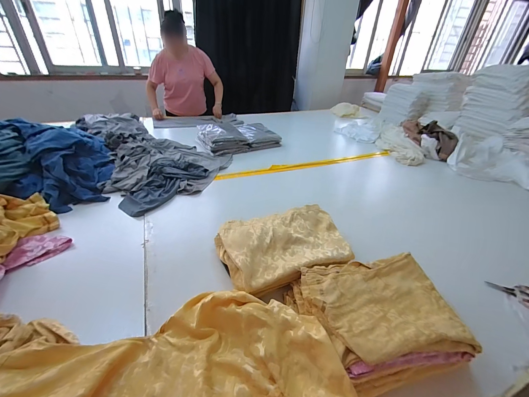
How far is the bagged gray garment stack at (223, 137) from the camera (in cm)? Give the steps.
Endpoints: (197, 141), (246, 137)
True size ≈ 32.9 cm
Size in pixels = sqrt((246 - 197)^2 + (141 - 137)^2) = 49 px
Focal length ≈ 250 px
Distance = focal length * true size / size in pixels = 250 * 32.9 / 49 = 167.9 cm
